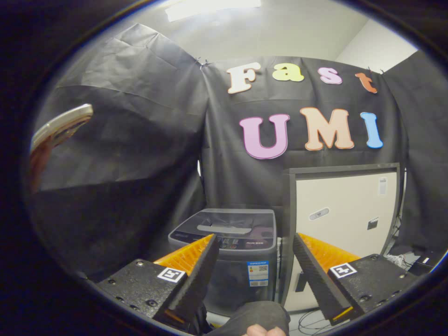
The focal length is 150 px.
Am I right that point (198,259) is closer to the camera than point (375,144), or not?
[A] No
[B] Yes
[B] Yes
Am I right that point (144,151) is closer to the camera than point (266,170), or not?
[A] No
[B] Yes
[B] Yes
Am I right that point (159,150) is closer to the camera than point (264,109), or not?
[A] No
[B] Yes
[B] Yes
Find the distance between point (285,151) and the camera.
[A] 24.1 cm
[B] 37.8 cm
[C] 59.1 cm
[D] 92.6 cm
[C] 59.1 cm
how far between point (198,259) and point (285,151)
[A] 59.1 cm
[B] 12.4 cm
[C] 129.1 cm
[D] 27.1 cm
[A] 59.1 cm
